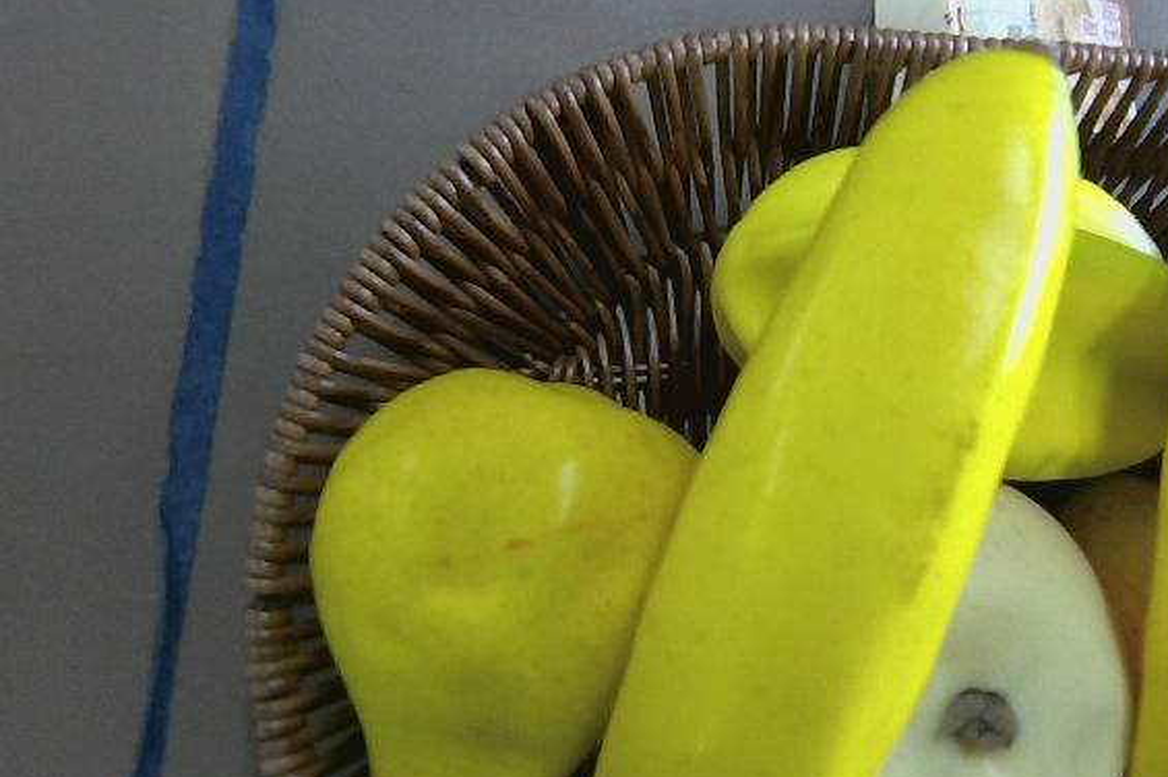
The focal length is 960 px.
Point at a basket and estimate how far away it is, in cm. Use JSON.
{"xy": [552, 251], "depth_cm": 21.0}
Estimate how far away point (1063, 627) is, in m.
0.167
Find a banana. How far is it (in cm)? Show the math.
Position in the image: (838, 503)
Endpoints: (722, 412), (989, 511)
Size in the image = √((989 - 722)² + (511 - 412)²) = 285 px
True size ≈ 3.9 cm
Distance = focal length · true size / size in the image = 960 · 3.9 / 285 = 13.1 cm
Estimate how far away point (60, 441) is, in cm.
21.4
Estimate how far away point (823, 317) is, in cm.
13.4
